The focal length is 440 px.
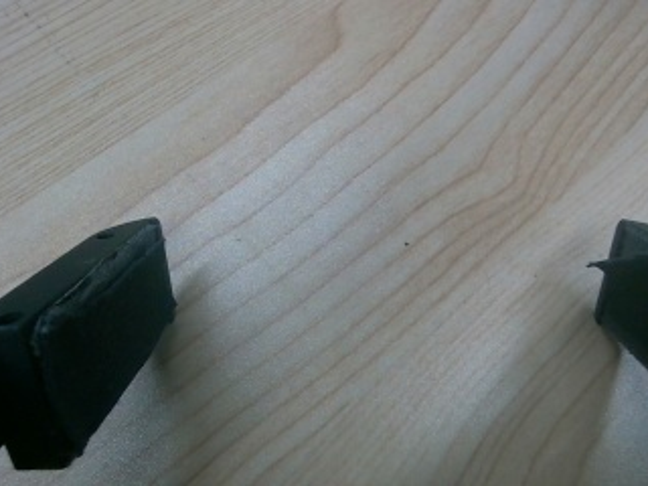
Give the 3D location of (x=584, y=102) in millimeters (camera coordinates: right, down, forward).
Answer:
(70, -38, 114)

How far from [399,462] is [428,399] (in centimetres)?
1.3

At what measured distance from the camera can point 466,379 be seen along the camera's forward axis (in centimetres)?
8.9

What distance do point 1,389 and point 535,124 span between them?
0.121 meters

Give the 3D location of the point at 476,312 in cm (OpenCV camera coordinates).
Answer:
(3.3, 1.5, 9.4)

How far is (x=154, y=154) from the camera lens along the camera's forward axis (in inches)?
4.49

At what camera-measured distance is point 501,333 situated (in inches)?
3.63

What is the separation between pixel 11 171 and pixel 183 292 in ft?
0.188

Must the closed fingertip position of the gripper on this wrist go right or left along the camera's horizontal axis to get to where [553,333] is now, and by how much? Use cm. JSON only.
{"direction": "right", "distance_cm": 3.3}

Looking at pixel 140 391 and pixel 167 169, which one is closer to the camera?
pixel 140 391

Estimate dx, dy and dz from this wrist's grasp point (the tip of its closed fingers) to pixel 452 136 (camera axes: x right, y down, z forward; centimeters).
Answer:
(1.7, -3.0, 0.1)

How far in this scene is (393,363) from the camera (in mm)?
91

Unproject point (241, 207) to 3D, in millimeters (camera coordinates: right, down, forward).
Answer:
(-19, -9, 107)

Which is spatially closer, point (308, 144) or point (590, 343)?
point (590, 343)

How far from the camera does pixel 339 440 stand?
0.086 meters

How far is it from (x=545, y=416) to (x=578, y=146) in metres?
0.067

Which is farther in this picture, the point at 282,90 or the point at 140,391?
the point at 282,90

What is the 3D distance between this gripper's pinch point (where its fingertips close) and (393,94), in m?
0.043

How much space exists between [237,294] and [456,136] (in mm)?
67

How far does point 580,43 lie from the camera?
122mm

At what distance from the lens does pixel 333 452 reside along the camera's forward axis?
0.280ft

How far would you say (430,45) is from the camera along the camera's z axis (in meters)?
0.124

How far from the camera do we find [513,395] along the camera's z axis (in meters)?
0.087

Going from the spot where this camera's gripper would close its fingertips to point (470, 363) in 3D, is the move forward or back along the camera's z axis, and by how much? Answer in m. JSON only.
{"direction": "back", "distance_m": 0.021}
